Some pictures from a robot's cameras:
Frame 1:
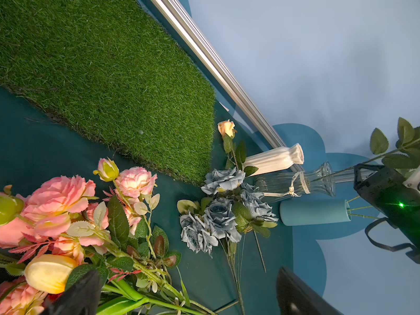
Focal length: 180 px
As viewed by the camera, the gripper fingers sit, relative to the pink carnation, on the right.
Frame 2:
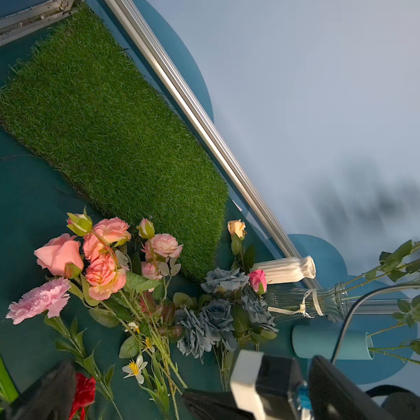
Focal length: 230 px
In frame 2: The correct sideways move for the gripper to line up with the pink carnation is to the left.
